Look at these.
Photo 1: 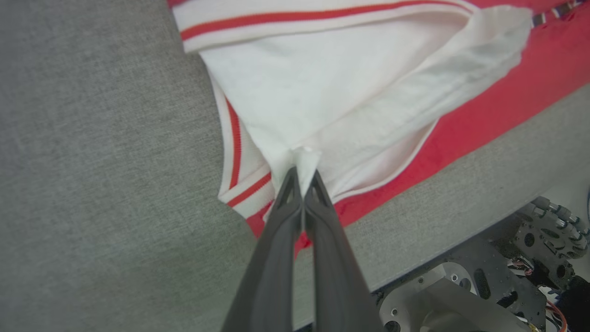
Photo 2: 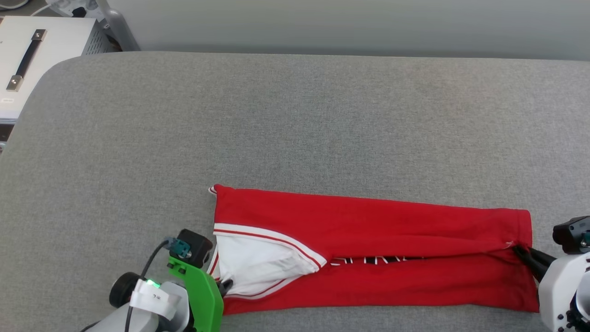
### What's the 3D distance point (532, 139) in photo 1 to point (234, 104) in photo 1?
Around 8.0 in, point to point.

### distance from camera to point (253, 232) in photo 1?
That's 4.8 in.

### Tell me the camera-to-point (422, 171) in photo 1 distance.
It's 5.3 in away.

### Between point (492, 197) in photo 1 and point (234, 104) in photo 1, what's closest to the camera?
Point (234, 104) in photo 1 is closest.

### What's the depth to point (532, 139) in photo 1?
Somewhere near 6.0 in.

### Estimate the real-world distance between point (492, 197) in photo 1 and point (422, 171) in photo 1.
About 2.6 in.

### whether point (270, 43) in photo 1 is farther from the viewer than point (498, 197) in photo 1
No.

